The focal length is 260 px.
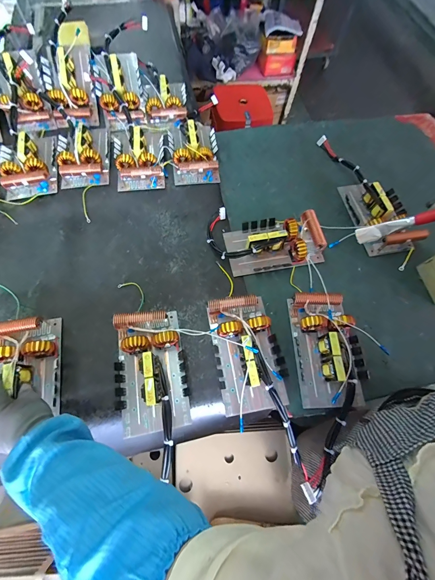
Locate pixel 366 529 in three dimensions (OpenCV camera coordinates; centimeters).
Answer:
(10.2, 16.4, 17.6)

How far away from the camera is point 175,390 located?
495 mm

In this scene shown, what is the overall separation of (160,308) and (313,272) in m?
0.363

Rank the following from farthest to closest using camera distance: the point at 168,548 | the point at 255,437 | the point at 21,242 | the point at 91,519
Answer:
the point at 255,437
the point at 21,242
the point at 91,519
the point at 168,548

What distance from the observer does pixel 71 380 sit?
0.509 m

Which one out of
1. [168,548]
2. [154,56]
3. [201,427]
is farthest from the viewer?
[154,56]

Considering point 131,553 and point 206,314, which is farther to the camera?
point 206,314

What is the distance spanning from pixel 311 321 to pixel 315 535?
1.197ft

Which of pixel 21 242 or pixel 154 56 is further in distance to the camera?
pixel 154 56

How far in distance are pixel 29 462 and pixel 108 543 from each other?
167mm

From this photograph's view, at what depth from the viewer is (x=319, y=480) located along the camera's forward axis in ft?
1.552

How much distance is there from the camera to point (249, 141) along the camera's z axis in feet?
2.761

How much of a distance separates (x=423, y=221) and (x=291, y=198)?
1.437ft

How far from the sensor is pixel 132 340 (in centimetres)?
48.5

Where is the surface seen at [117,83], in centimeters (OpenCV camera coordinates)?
(-30.7, -63.1, 78.7)

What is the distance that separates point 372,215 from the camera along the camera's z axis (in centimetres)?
69.3

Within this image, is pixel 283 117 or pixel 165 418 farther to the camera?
pixel 283 117

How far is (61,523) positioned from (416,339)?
0.696m

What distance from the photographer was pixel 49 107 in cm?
80.0

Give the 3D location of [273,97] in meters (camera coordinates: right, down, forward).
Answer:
(0.479, -1.644, 2.196)

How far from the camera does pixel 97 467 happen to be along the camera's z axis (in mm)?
317

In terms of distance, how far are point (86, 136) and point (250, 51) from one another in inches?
75.44

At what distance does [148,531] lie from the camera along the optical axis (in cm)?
23.1
